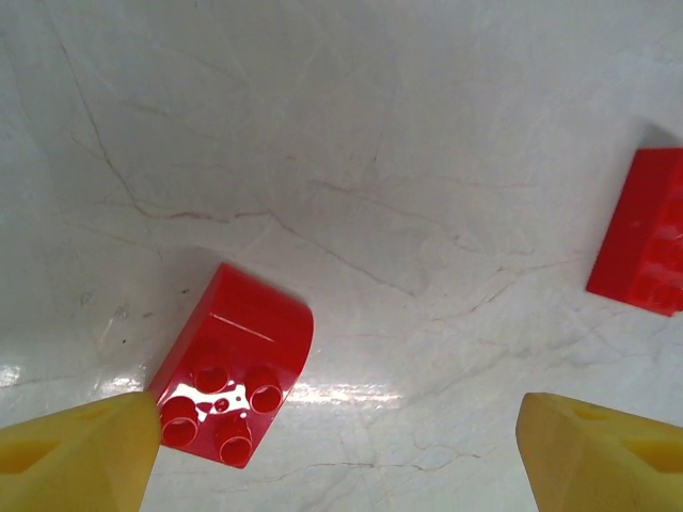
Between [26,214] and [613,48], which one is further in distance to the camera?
[613,48]

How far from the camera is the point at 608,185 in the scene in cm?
17.2

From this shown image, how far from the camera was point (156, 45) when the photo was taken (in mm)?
106

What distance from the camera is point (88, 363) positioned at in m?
0.115

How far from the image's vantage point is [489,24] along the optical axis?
13.8 centimetres

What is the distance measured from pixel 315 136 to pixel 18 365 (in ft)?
0.336

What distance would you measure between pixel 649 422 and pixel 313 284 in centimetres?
9.0

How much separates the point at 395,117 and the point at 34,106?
0.098 m

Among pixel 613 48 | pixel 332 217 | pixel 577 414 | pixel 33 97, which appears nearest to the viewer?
pixel 577 414

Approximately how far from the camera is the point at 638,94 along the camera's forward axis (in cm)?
16.8

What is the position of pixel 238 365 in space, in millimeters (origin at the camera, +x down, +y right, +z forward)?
(28, -26, 110)

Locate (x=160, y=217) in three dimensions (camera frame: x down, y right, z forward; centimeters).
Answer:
(-1.1, -4.8, 11.5)

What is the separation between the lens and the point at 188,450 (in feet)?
0.360

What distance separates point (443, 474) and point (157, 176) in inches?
6.16

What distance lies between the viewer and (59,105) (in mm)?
101

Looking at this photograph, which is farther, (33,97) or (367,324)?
(367,324)

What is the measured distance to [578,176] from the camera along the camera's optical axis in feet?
0.542

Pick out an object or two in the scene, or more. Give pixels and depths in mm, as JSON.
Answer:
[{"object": "red lego", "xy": [233, 382], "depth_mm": 111}]
